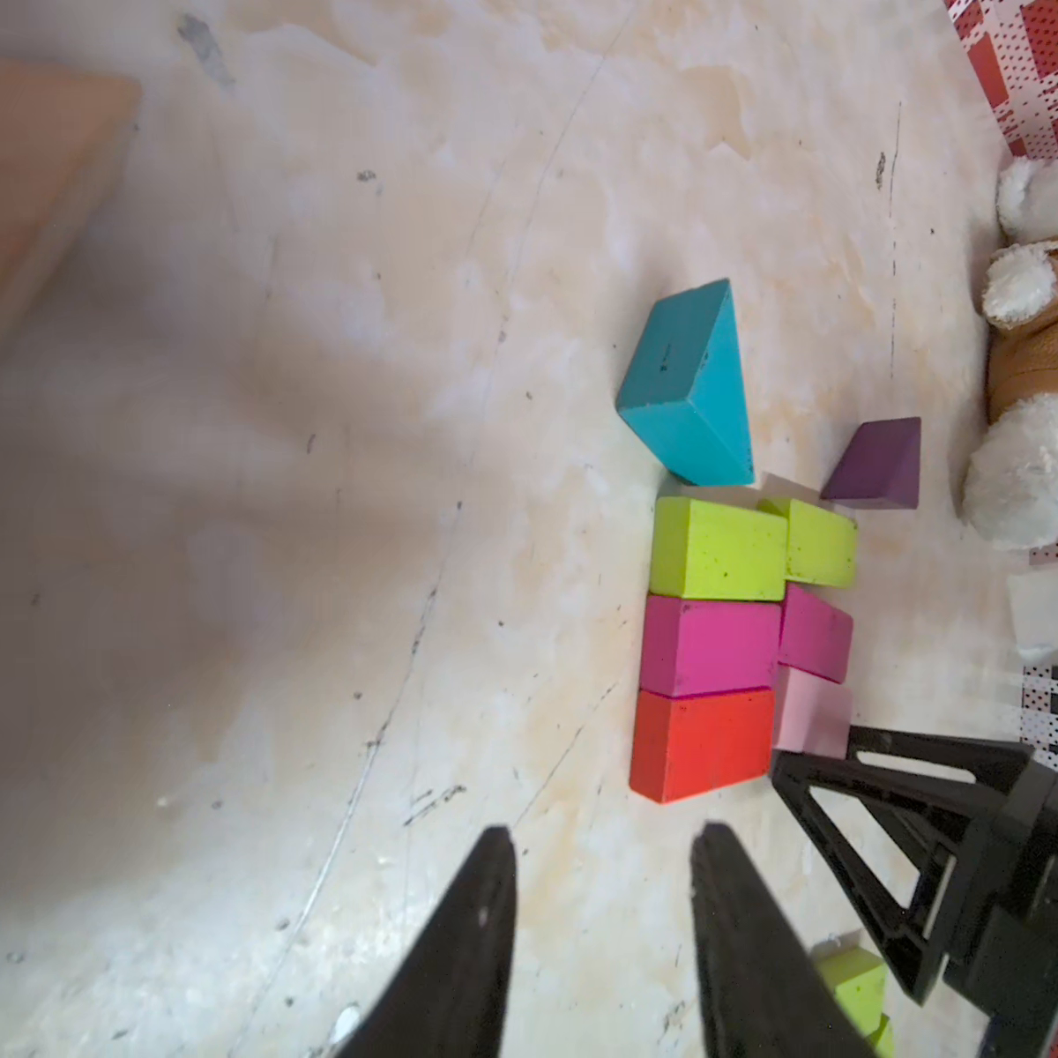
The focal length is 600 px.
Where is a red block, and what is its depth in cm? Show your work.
Pixel: (701, 740)
Edge pixels: (700, 696), (702, 792)
Size in pixels = sqrt((702 - 700)**2 + (792 - 696)**2) = 96 px
Real size ~ 3.0 cm
Distance = focal length * real size / size in pixels = 600 * 3.0 / 96 = 18.8 cm
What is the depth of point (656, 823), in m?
0.20
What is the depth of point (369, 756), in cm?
13.2
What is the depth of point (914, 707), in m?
0.36
